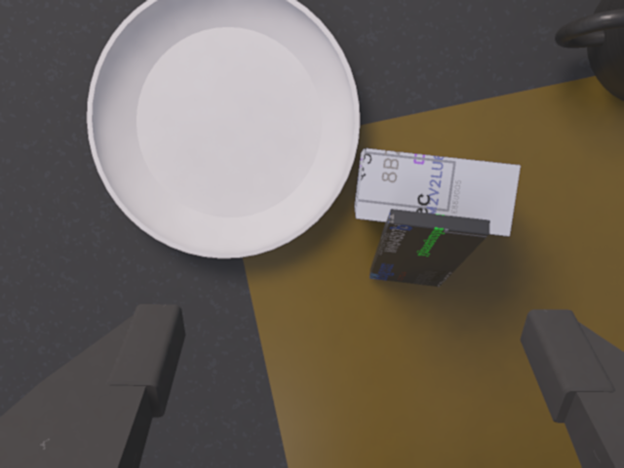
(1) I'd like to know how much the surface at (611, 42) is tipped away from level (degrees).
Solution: Approximately 90°
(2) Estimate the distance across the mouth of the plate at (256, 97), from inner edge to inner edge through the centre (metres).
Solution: Approximately 0.184 metres
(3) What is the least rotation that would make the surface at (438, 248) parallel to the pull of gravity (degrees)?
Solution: Approximately 24°
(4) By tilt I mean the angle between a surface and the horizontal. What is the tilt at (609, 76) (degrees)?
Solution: Approximately 90°
